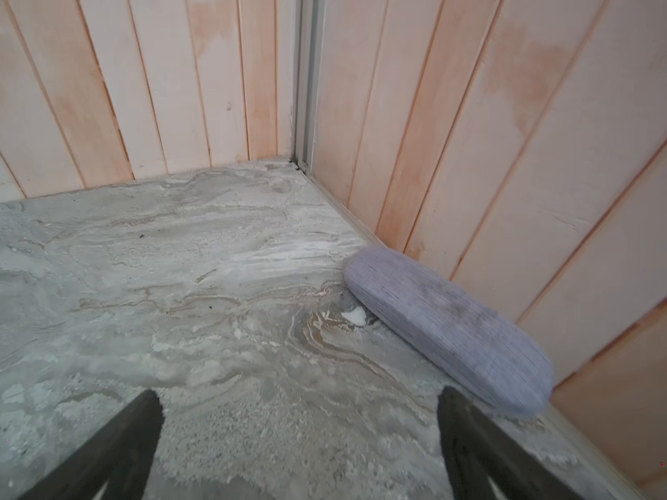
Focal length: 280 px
[request] Order the spot at pixel (x=99, y=433) and the spot at pixel (x=308, y=368) by distance to the camera: which is closest?
[reply] The spot at pixel (x=99, y=433).
[request] I'd like the distance from the camera to the spot at pixel (x=500, y=418). Round it. Write numbers in words.
[reply] Twenty-one centimetres.
[request] How far is the spot at pixel (x=271, y=43) from me, looking through this camera? Round it. Write numbers in words.
[reply] Forty-one centimetres.
[request] Tell me if the spot at pixel (x=438, y=386) is farther away than the spot at pixel (x=72, y=177). Return a boolean.
[reply] False
[request] The spot at pixel (x=435, y=378) is how far from the camera? Round it. Write numbers in words.
[reply] Twenty-two centimetres.
[request] what is distance between the spot at pixel (x=435, y=378) and the spot at pixel (x=500, y=418)
Round it. Write numbers in words.
[reply] Four centimetres.
[request] The spot at pixel (x=308, y=368) from the spot at pixel (x=271, y=43), distance? Round it. Write numbers in words.
[reply] Forty-three centimetres.
